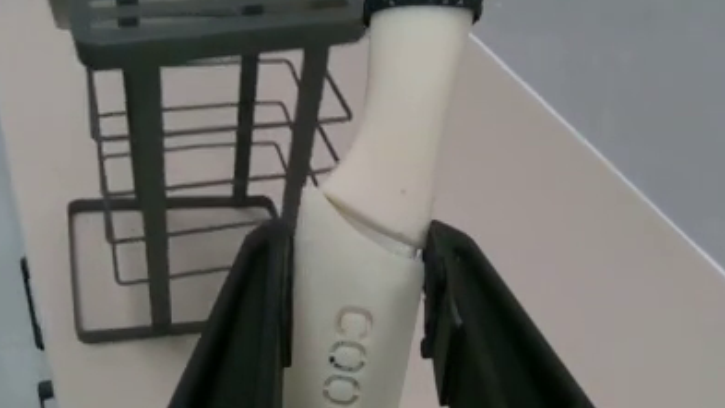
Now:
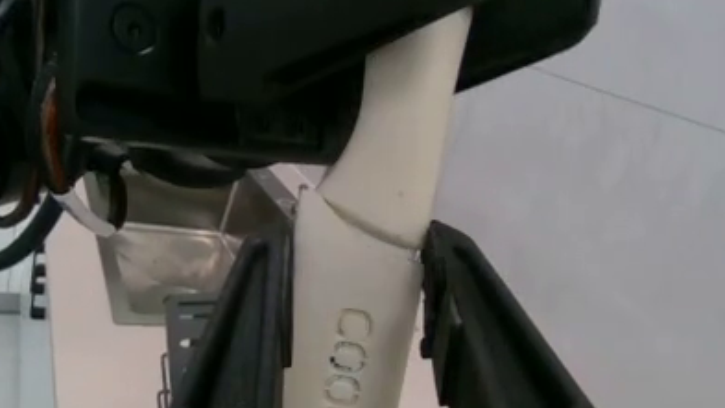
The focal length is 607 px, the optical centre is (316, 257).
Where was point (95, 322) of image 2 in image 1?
[34, 31]
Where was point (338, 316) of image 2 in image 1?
moved
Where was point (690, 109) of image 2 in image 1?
out of view
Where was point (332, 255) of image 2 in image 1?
moved
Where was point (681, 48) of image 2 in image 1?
out of view
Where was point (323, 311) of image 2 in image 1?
moved
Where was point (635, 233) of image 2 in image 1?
out of view
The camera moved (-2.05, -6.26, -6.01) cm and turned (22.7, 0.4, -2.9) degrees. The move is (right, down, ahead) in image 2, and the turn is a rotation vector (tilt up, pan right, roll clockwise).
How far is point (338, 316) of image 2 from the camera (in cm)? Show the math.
Same point in image 1: it moved, so can't triangulate
Depth by eye ≈ 11.4 cm
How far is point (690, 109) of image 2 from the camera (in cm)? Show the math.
Same point in image 1: out of view, so can't triangulate
Depth by eye ≈ 70.4 cm
